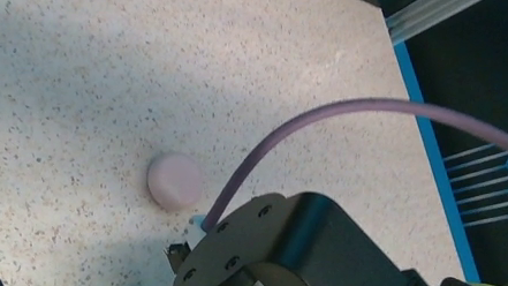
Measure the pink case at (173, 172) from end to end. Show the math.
Actual size ≈ 4.7 cm
Edges: (170, 152), (179, 209)
Apparent size = √((179 - 170)² + (209 - 152)²) = 58 px
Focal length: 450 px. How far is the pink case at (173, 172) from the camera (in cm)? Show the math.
Depth = focal length × actual size / apparent size = 450 × 4.7 / 58 = 36.5 cm
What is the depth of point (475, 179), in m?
0.710
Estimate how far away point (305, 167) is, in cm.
50.5
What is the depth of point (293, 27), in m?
0.587
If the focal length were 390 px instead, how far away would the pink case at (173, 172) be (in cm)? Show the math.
Depth = focal length × actual size / apparent size = 390 × 4.7 / 58 = 31.6 cm
